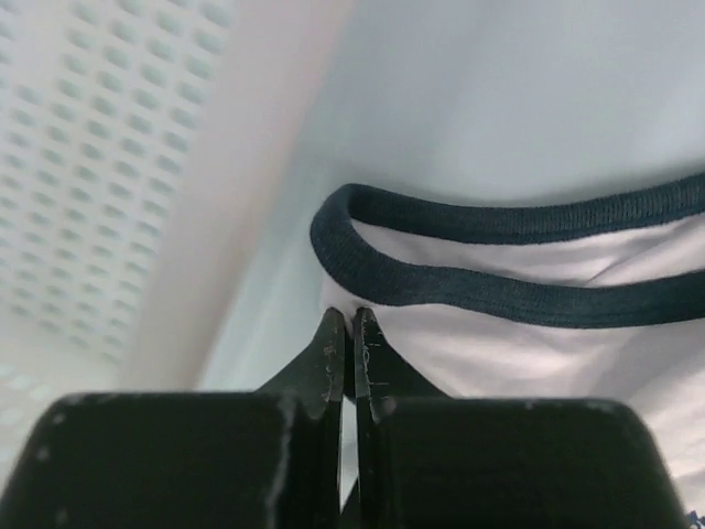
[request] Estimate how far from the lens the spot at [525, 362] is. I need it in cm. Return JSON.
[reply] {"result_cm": 14.6}
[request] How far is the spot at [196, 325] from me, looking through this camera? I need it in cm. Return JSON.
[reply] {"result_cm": 18.4}
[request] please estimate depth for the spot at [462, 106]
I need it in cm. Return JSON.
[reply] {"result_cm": 14.5}
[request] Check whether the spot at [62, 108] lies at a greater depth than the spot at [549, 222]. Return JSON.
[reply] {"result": true}
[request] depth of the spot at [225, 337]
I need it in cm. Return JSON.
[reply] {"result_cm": 18.3}
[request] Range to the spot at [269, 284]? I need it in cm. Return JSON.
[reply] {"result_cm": 17.3}
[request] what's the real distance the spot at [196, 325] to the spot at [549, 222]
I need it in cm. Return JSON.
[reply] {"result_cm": 14.4}
